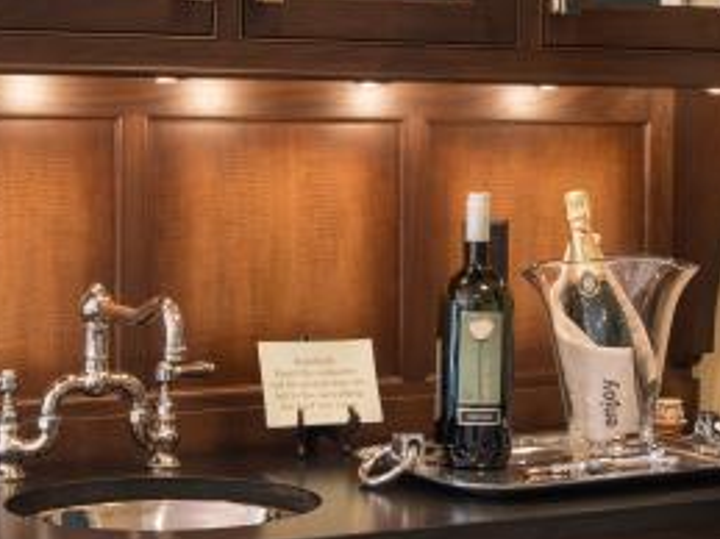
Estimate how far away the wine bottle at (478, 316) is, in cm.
259.6
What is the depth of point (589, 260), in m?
2.73
